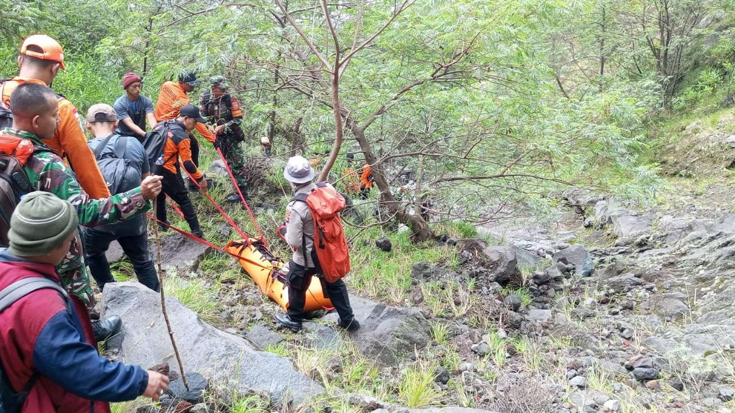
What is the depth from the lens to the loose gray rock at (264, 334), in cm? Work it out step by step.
Opposite edges: (254, 326), (280, 342)
True size across the line of sight ~ 27.0 cm
Apparent size = sqrt((280 - 254)**2 + (342 - 326)**2) = 31 px
Focal length ~ 490 px
Depth = focal length * true size / apparent size = 490 * 27.0 / 31 = 426.8 cm
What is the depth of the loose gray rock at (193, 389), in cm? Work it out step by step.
Opposite edges: (168, 387), (208, 387)
True size across the line of sight ~ 23.6 cm
Apparent size = 208 - 168 = 40 px
Depth = focal length * true size / apparent size = 490 * 23.6 / 40 = 289.1 cm
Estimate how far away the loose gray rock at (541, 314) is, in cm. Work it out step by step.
Opposite edges: (527, 314), (552, 315)
True size across the line of sight ~ 30.5 cm
Apparent size = sqrt((552 - 527)**2 + (315 - 314)**2) = 25 px
Depth = focal length * true size / apparent size = 490 * 30.5 / 25 = 597.8 cm
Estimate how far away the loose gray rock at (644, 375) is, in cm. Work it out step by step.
Opposite edges: (632, 374), (659, 374)
True size across the line of sight ~ 23.7 cm
Apparent size = 659 - 632 = 27 px
Depth = focal length * true size / apparent size = 490 * 23.7 / 27 = 430.1 cm
